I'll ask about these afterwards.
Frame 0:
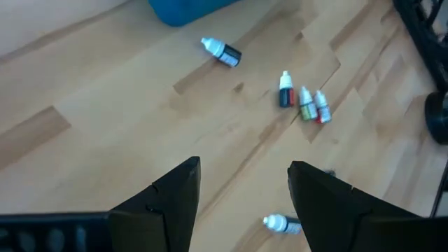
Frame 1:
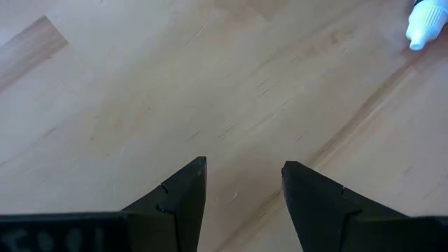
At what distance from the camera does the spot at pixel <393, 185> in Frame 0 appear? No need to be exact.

It's roughly 16 in from the lens.

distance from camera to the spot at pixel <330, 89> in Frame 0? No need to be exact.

14 in or so.

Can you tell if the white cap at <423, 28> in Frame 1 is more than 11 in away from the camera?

nope

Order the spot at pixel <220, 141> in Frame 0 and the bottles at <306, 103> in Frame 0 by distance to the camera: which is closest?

The spot at pixel <220, 141> in Frame 0 is nearer.

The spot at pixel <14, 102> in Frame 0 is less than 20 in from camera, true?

yep

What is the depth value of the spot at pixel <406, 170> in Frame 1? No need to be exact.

It's about 5 in away.

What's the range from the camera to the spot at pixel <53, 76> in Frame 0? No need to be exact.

It's 7 in away.

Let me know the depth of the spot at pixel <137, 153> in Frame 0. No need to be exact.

Somewhere near 8 in.

